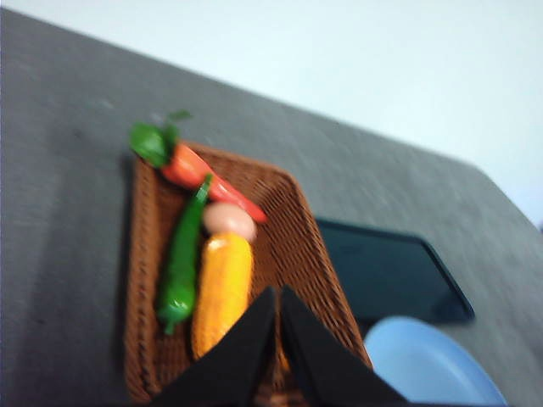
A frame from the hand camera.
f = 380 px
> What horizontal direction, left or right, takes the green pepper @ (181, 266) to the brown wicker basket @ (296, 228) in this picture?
right
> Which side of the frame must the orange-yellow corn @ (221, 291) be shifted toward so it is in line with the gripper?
right
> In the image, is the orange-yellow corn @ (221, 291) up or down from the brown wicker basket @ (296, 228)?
down
